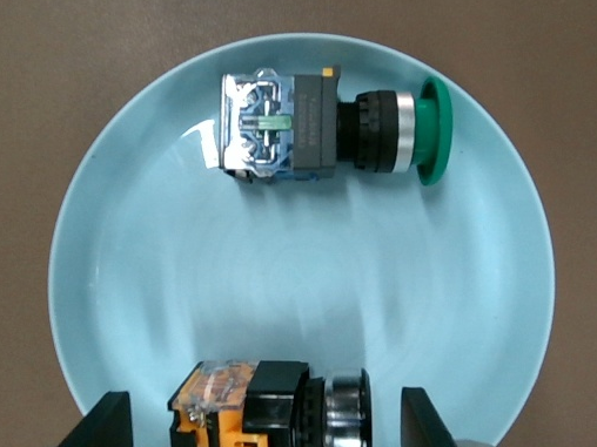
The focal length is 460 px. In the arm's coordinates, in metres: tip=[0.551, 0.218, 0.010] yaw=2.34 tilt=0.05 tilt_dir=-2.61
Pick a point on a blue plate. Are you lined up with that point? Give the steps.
Blue plate: at (153, 292)
Spot straight below the gripper: (269, 398)
Gap right in the picture: about -0.046 m
Gap up in the picture: about 0.036 m
Picture right, in the arm's axes = (cos(yaw), sin(yaw)) = (cos(2.34), sin(2.34)) = (-0.696, 0.718)
Picture up, in the arm's axes = (-sin(yaw), cos(yaw)) = (-0.718, -0.696)
Move = gap right * picture right + gap up * picture up = -0.046 * (-0.696, 0.718) + 0.036 * (-0.718, -0.696) = (0.006, -0.058) m
Target = tip + move = (0.551, 0.218) + (0.006, -0.058) = (0.557, 0.160) m
Length of the move = sqrt(0.006^2 + (-0.058)^2) = 0.058 m
Lined up (within 0.02 m)? 0.058 >= 0.02, so no
